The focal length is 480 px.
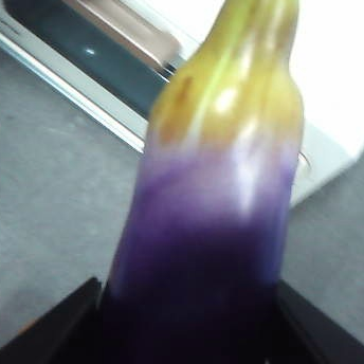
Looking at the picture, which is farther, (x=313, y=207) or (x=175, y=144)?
(x=313, y=207)

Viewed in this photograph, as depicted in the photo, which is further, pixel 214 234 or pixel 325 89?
pixel 325 89

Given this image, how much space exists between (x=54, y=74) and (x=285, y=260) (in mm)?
302

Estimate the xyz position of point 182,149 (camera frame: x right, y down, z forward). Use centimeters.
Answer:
(0.0, -0.6, 9.4)

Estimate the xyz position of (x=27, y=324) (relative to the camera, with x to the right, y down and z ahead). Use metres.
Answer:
(-0.132, 0.121, 0.409)

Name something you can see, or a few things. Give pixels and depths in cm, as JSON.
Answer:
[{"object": "eggplant", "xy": [207, 241], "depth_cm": 9.1}, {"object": "oven", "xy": [328, 41], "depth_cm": 34.9}]

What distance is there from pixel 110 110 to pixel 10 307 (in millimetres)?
201

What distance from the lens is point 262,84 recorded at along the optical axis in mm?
96

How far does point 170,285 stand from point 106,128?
0.42m

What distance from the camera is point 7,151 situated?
18.24 inches

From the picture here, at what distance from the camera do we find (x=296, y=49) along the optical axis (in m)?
0.34

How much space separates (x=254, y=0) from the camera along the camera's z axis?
101 mm

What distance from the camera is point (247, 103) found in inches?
3.68

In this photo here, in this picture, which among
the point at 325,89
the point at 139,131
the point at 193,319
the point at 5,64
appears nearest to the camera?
the point at 193,319

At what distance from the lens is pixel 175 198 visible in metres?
0.09

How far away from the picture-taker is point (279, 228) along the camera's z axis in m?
0.10

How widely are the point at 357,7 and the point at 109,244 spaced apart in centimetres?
29.5

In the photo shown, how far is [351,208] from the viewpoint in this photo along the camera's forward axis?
544 mm
